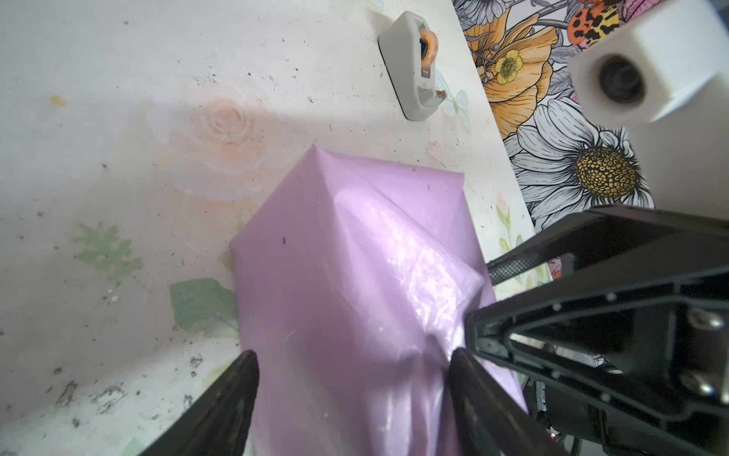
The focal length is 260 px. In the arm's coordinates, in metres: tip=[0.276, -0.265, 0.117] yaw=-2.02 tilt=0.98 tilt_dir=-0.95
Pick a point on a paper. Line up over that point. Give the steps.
Paper: pixel (346, 253)
Spot straight below the gripper: (353, 367)
Error right in the image ≈ -0.017 m
Error up in the image ≈ 0.034 m
Image right, in the arm's axes = (cos(yaw), sin(yaw)) = (cos(-2.02), sin(-2.02)) = (-0.434, -0.901)
Image up, in the arm's axes = (-sin(yaw), cos(yaw)) = (0.901, -0.434)
Move = error right × image right + error up × image up = -0.017 × (-0.434, -0.901) + 0.034 × (0.901, -0.434) = (0.038, 0.001) m
New position = tip + move = (0.276, -0.265) + (0.038, 0.001) = (0.314, -0.264) m
Distance to move = √(0.038² + 0.001²) = 0.038 m
Lined up before the move (within 0.02 m)? 0.038 ≥ 0.02, so no
